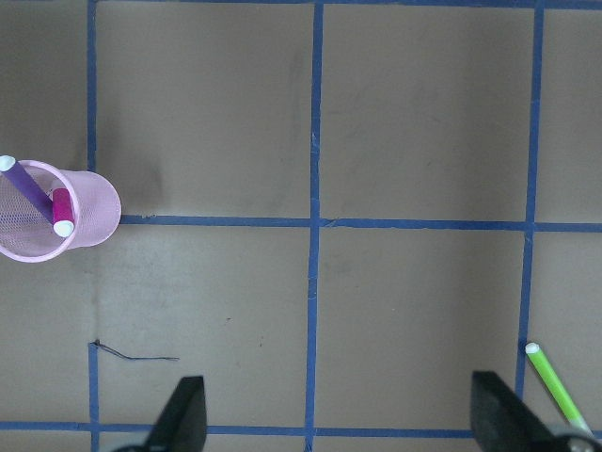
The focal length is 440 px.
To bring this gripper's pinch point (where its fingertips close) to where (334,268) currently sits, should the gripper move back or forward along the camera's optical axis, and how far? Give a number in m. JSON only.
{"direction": "forward", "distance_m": 0.328}

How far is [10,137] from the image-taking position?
0.477m

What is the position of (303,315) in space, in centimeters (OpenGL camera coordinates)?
(0.0, -10.1, -49.2)

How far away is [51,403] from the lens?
0.499 meters

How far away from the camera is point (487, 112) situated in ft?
1.562

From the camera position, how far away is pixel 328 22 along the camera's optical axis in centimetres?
46.9

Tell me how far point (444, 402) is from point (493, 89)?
0.353 m

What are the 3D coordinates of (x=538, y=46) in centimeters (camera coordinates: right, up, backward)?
(25.5, 19.4, -47.1)

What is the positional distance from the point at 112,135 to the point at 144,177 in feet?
0.187

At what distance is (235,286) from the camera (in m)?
0.489

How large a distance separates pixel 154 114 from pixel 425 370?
415mm

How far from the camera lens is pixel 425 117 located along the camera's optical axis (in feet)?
1.563

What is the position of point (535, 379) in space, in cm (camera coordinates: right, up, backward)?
(26.5, -17.4, -49.7)

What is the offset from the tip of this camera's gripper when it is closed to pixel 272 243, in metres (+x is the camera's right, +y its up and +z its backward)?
(-0.046, 0.038, -0.326)

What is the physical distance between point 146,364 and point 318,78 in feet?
1.221

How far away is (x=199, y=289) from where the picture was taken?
0.490 m

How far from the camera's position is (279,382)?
49.7 centimetres

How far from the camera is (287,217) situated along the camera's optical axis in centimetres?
48.4

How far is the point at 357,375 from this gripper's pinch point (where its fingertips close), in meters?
0.358

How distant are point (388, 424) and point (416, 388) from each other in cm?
5.2

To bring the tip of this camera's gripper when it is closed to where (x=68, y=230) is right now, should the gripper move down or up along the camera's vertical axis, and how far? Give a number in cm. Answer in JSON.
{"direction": "up", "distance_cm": 5.4}

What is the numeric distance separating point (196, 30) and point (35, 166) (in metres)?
0.216
